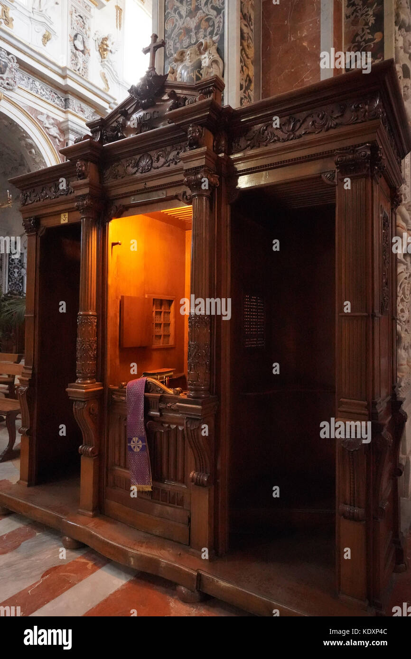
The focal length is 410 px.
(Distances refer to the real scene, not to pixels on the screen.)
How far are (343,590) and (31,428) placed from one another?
9.52 feet

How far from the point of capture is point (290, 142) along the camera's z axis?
7.87 feet

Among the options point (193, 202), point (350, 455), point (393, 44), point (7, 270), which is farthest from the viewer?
point (7, 270)

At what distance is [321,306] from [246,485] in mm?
1569

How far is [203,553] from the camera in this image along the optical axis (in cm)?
257

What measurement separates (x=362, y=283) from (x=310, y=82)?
8.29ft

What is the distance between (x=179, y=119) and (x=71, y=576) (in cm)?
307

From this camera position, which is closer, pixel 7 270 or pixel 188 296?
pixel 188 296

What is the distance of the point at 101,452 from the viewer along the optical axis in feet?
10.6

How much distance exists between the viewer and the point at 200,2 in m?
3.99

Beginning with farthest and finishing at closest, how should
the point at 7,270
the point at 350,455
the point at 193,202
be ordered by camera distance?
the point at 7,270, the point at 193,202, the point at 350,455

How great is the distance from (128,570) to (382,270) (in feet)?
8.30

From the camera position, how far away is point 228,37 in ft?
12.3

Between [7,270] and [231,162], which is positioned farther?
[7,270]

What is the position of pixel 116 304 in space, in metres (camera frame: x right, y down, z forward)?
(-0.74, -0.21, 3.37)

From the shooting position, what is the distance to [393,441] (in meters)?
2.71

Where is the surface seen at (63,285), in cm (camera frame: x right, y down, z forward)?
(-139, -43, 400)

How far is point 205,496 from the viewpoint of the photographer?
2598 mm

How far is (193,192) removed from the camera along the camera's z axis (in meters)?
2.58

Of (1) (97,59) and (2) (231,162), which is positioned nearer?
(2) (231,162)

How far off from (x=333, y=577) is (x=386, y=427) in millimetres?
943

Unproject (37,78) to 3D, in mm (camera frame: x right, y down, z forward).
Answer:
(-3385, -5056, 8188)

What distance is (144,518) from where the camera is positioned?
295 centimetres
